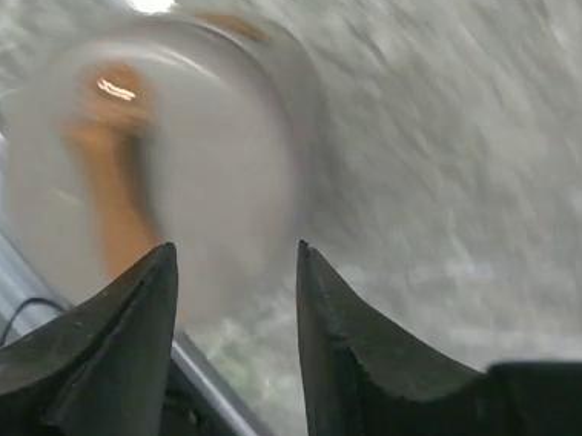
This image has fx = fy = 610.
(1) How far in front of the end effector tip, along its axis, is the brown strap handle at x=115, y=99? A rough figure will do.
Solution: 54 mm.
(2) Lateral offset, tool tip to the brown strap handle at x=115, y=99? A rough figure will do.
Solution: 37 mm left.
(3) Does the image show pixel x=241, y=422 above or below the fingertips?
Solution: Below.
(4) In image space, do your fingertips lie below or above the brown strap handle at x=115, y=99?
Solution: Below.
